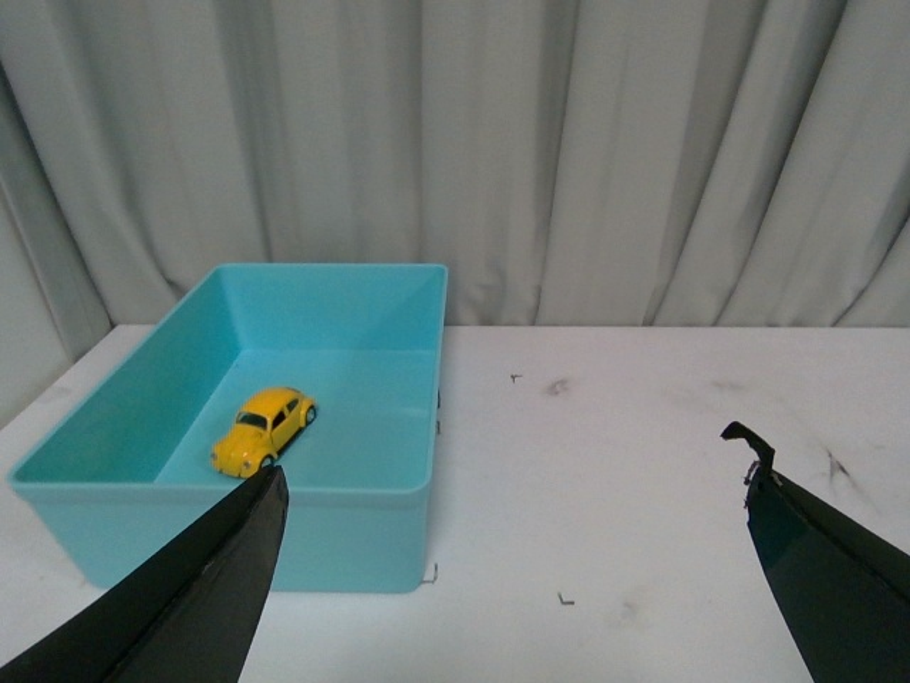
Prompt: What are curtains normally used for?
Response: They are normally used to block light or give privacy.

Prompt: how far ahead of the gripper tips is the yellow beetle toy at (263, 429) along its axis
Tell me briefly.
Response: 28.3 centimeters along the approach axis.

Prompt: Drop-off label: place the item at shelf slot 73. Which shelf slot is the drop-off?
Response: Slot 73

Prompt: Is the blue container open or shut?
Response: Open at the top

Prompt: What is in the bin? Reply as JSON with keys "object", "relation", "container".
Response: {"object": "yellow toy car", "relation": "in", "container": "blue bin"}

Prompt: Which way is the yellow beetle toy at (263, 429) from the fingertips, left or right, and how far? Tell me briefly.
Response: 16.1 centimeters left.

